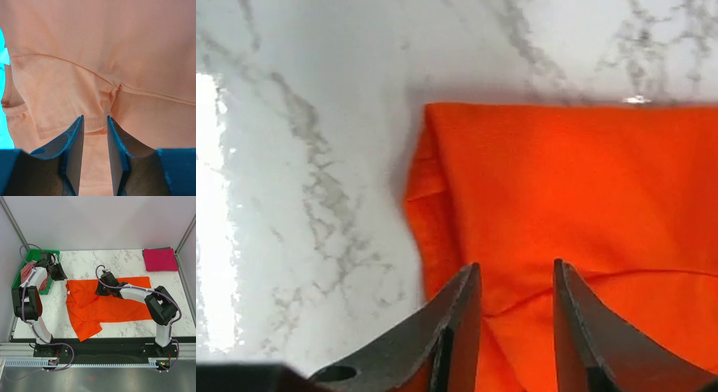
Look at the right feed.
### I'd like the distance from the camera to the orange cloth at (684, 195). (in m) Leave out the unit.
0.262

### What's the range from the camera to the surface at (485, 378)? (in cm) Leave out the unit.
26.6

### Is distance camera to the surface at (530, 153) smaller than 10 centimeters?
no

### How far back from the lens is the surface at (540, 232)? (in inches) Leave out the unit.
9.5

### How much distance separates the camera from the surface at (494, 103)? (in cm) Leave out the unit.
22.4

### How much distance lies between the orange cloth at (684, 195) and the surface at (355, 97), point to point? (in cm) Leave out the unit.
17.3

